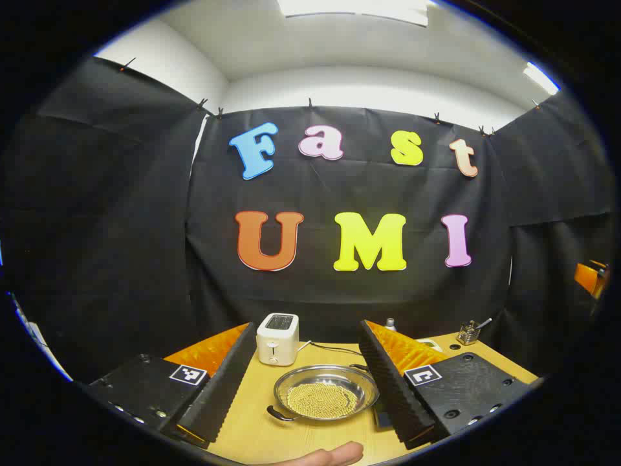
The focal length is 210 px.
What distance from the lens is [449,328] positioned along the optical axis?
0.739 m

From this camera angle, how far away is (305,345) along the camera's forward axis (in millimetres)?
696

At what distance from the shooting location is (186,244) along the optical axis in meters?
0.866

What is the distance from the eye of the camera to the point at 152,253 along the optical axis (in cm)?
64.9

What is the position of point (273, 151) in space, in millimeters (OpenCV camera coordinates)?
(-181, -458, 935)

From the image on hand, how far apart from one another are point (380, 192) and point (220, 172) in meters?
0.784

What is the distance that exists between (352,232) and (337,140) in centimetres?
53.3

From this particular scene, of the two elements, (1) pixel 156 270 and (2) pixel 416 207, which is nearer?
(1) pixel 156 270

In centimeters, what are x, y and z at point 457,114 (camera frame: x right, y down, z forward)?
(109.6, -103.0, 100.2)

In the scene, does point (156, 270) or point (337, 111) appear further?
point (337, 111)

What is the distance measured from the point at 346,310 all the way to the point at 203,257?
2.314ft

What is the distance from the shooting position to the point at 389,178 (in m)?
0.921

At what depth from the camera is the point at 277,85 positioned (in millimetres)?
1186

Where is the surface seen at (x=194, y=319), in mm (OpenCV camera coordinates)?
(-546, 454, 777)

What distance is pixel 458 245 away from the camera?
822 millimetres

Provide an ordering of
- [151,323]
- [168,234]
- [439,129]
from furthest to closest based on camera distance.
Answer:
[439,129]
[168,234]
[151,323]

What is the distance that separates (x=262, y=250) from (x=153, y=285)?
0.511m

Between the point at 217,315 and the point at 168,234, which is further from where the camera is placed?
the point at 217,315

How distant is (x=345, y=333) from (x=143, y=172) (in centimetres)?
118.4

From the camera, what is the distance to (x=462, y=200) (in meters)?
0.872

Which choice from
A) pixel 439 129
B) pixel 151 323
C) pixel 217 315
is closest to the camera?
pixel 151 323

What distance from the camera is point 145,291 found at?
0.581 metres

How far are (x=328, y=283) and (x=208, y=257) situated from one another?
0.561 metres
